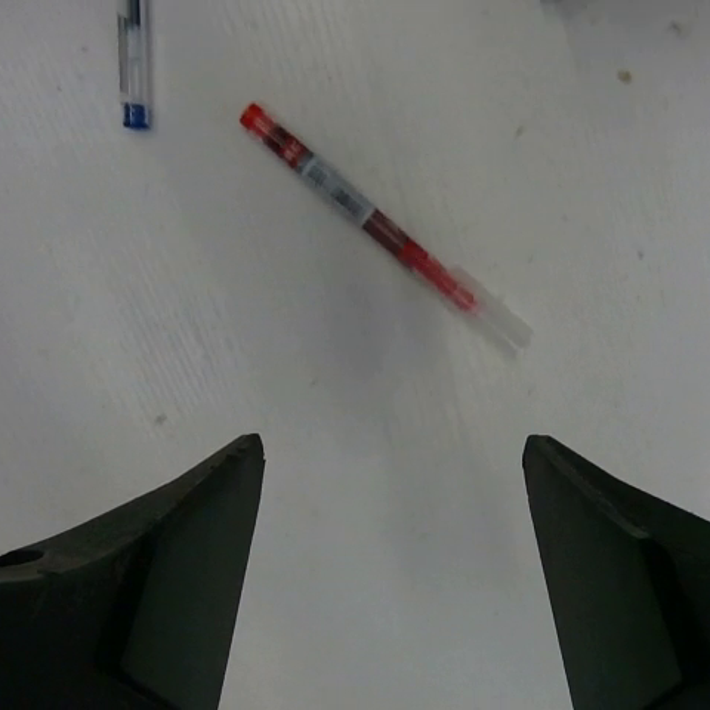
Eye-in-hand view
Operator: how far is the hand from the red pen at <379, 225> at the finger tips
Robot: 106 mm
